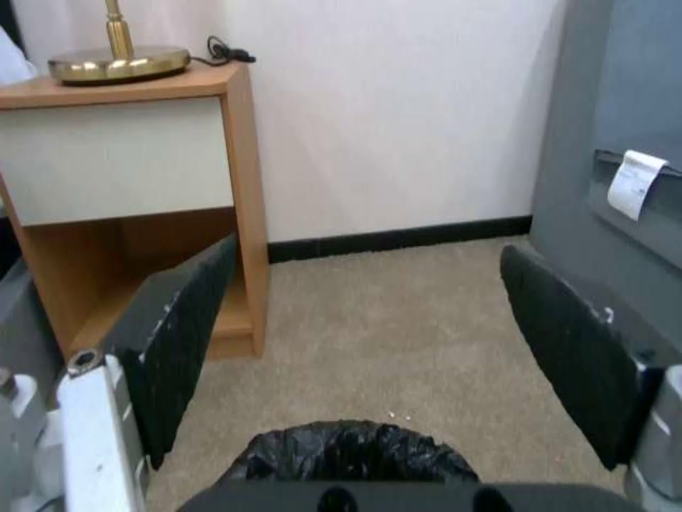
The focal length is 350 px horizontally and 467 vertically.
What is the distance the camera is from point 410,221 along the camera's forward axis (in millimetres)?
1044

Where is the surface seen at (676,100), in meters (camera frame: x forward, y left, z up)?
(0.800, -0.792, 0.266)

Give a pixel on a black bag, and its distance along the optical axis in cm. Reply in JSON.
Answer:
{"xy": [349, 450], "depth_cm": 29.3}

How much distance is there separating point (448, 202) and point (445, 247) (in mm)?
106

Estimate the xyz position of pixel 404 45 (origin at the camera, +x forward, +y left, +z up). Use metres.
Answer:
(0.885, -0.169, 0.400)

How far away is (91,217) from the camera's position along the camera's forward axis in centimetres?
60.8

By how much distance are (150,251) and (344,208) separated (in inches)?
21.13

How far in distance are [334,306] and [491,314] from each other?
38.9 centimetres

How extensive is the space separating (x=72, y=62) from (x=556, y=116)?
1.099m

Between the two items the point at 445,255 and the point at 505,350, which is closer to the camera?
the point at 505,350

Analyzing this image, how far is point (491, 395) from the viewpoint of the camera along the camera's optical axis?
675mm

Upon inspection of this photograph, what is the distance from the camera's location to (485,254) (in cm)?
103.8

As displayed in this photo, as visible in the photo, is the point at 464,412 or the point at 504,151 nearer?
the point at 464,412

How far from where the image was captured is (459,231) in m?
1.071

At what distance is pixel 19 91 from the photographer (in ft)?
1.829

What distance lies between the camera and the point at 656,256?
64.7cm

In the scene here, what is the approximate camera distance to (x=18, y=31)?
77.6cm

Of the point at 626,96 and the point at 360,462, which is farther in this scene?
the point at 626,96
